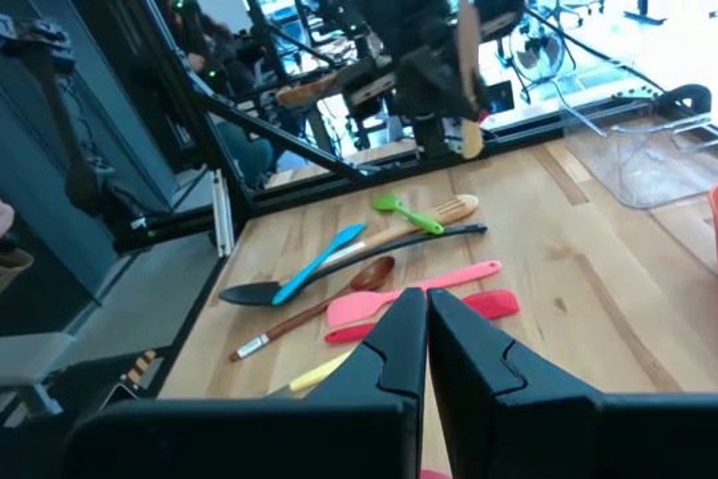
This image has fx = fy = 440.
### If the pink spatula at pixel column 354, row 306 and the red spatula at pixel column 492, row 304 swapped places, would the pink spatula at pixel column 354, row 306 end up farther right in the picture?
yes

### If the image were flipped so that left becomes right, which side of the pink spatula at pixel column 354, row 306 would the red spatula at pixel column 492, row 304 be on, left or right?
left

